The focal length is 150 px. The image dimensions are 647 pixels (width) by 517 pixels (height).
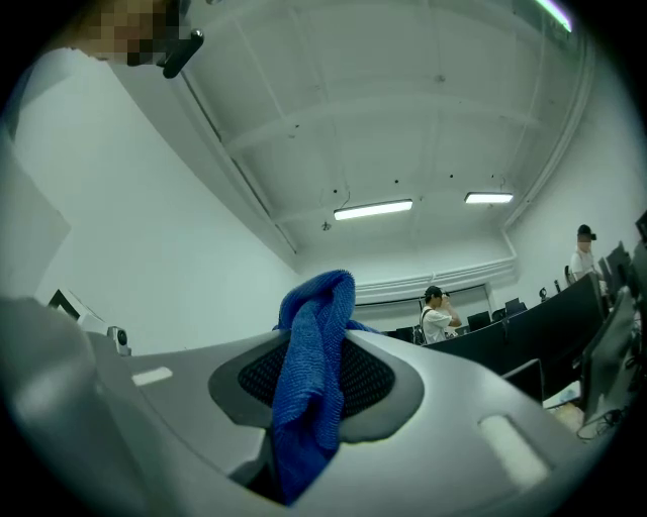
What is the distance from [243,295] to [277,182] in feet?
6.315

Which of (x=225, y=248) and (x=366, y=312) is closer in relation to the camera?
(x=225, y=248)

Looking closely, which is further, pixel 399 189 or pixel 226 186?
pixel 399 189

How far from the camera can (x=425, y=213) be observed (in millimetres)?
2738

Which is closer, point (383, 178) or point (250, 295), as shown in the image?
point (250, 295)

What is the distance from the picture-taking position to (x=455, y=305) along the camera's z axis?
254.9cm

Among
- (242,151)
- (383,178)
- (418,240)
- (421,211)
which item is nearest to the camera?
(242,151)

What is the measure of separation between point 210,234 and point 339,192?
83.67 inches

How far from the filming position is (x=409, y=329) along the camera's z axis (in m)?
2.397

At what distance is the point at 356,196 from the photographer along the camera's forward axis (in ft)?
8.705

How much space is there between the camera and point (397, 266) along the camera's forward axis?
2995mm

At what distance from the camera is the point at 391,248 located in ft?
10.501

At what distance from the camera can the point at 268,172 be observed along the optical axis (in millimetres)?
2285

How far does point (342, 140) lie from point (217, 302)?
8.313ft

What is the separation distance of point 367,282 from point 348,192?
1690 mm

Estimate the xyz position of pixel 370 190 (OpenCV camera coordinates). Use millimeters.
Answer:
(862, -1156, 2528)

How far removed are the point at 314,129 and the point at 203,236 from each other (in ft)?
6.269

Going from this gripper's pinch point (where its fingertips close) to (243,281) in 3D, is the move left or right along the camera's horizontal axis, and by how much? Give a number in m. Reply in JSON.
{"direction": "left", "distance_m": 0.973}

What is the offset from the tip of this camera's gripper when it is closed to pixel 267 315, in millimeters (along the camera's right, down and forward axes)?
(-794, 835, 1982)

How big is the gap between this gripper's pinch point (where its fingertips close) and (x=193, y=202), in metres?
1.740

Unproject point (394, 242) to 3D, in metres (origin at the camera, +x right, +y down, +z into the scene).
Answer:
(1.639, -0.280, 3.244)

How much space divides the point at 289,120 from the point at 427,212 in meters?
2.936

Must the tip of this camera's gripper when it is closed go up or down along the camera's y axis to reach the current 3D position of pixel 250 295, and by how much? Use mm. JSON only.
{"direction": "down", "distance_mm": 467}

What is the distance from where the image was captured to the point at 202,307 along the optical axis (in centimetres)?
115.0

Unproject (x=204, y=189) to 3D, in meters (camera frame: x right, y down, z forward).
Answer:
(-1.255, -0.708, 1.326)

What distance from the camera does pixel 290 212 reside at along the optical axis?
9.335 feet

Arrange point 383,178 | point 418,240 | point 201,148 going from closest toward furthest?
point 201,148 → point 383,178 → point 418,240
